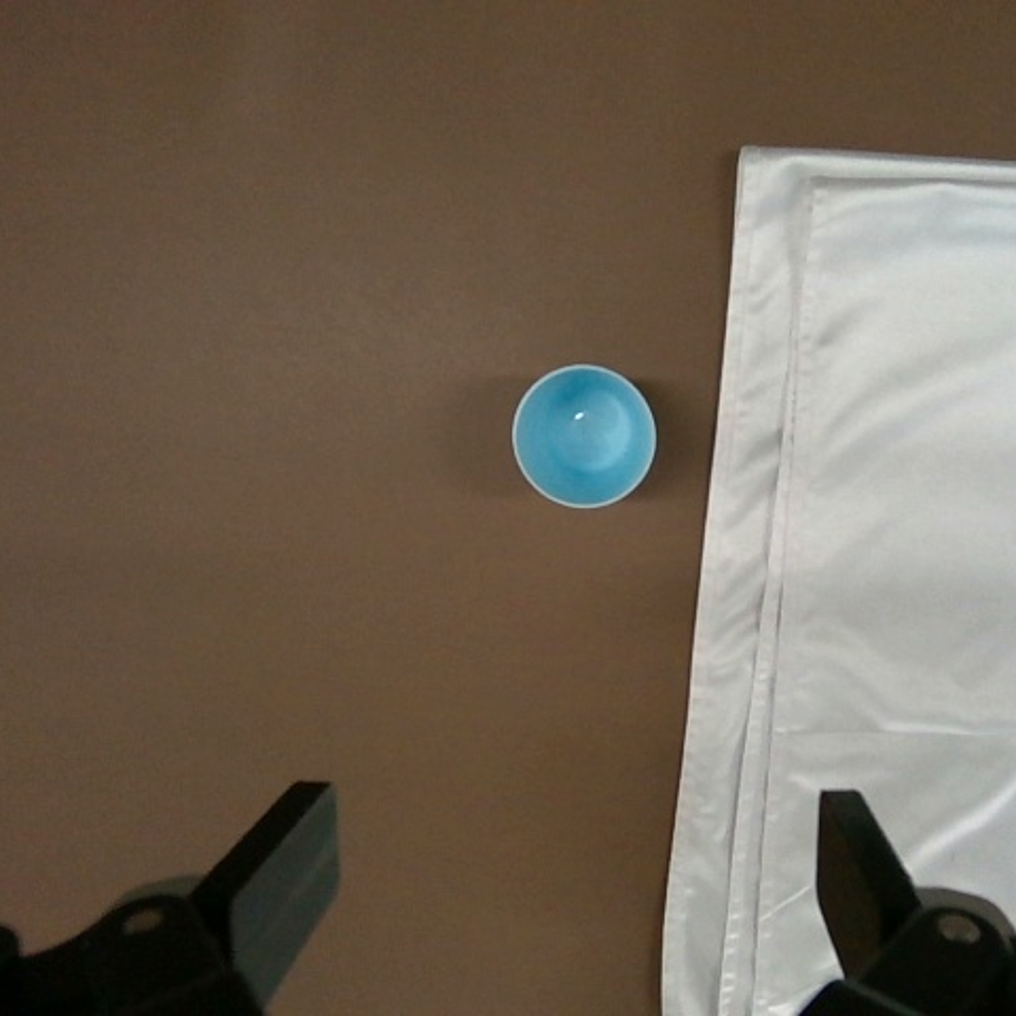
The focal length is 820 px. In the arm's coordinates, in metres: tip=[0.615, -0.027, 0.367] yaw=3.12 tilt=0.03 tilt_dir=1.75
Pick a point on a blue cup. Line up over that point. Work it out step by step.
Blue cup: at (585, 439)
Going straight down, the gripper lands at: (612, 546)
Error right in the picture ≈ -0.016 m
Error up in the picture ≈ 0.070 m
Picture right, in the arm's axes = (cos(yaw), sin(yaw)) = (cos(3.12), sin(3.12)) = (-1.000, 0.022)
Picture up, in the arm's axes = (-sin(yaw), cos(yaw)) = (-0.022, -1.000)
Move = error right × picture right + error up × picture up = -0.016 × (-1.000, 0.022) + 0.070 × (-0.022, -1.000) = (0.014, -0.070) m
New position = tip + move = (0.615, -0.027) + (0.014, -0.070) = (0.629, -0.097) m
Distance to move = √(0.014² + (-0.070)²) = 0.071 m
Lined up already (within 0.02 m)? 0.071 ≥ 0.02, so no
